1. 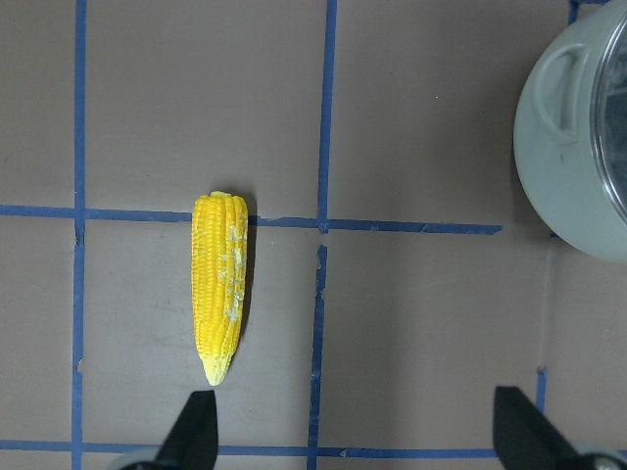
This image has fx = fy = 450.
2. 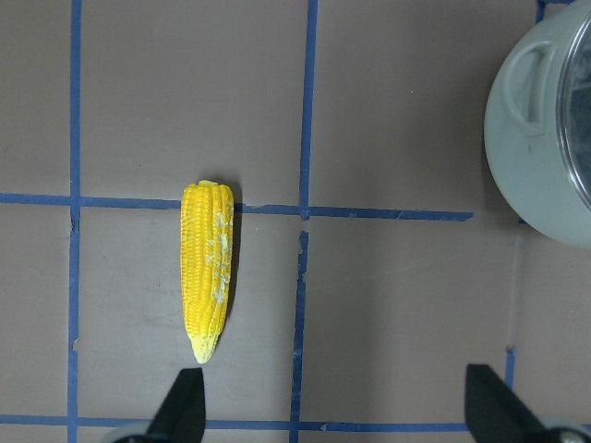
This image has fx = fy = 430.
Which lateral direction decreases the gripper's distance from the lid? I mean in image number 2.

right

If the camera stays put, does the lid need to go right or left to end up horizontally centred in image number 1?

left

